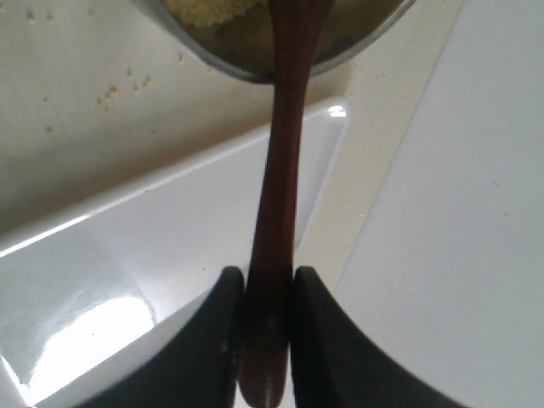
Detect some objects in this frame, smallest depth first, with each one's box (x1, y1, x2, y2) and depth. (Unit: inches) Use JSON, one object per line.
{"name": "metal bowl", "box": [144, 0, 416, 83], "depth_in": 4.3}
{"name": "white plastic tray", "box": [0, 99, 348, 408], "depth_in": 9.0}

